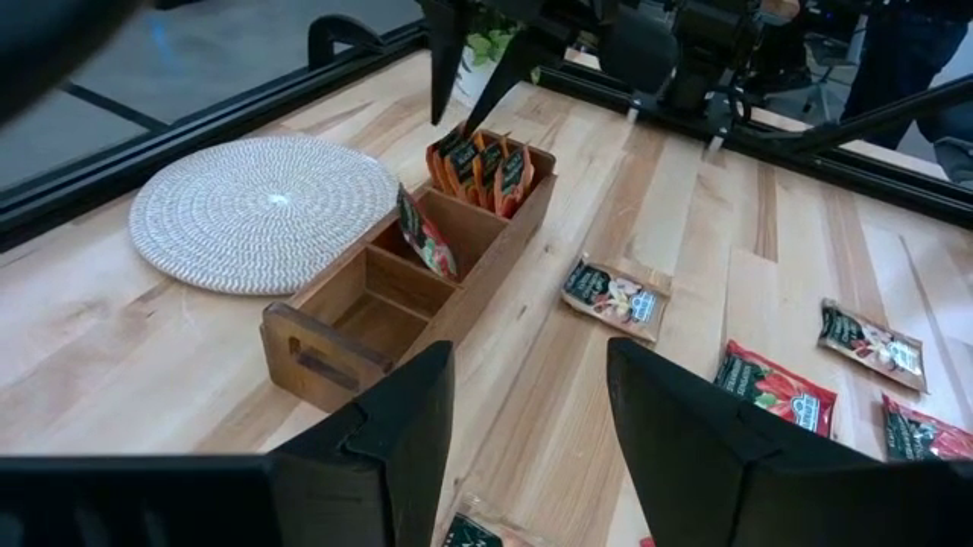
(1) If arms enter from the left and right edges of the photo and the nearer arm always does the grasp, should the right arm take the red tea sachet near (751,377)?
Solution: yes
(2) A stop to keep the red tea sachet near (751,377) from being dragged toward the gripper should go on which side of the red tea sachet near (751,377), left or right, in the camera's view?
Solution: left
